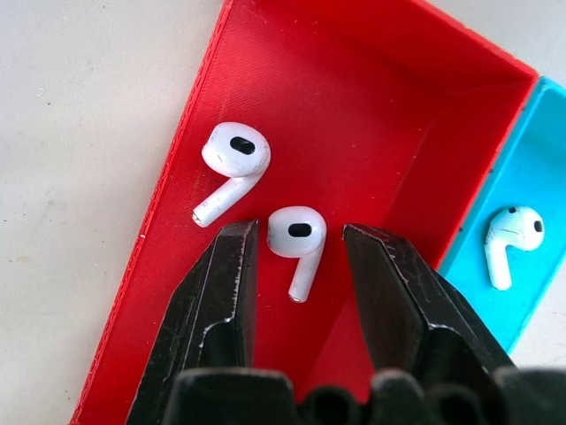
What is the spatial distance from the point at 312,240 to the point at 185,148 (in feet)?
0.15

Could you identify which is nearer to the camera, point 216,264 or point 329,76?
point 216,264

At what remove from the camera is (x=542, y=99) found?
88mm

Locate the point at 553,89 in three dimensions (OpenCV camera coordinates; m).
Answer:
(0.065, -0.029, 0.083)

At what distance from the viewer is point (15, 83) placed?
9.5 centimetres

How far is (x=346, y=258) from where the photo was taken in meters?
0.12

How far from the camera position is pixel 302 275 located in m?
0.11

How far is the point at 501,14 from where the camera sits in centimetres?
10.9

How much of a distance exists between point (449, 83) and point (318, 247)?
62 millimetres

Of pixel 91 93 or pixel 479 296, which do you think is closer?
pixel 91 93

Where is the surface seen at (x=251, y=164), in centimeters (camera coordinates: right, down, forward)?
(-0.7, -1.3, 9.6)

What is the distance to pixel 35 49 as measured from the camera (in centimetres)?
9.4

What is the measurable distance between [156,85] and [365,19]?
59 mm

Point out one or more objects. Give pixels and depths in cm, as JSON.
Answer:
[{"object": "tray", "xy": [354, 116], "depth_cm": 10.7}]

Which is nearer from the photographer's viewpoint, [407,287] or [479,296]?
[407,287]

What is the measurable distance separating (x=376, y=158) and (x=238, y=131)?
1.77 inches

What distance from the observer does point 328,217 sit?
113mm

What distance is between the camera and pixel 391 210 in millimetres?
116
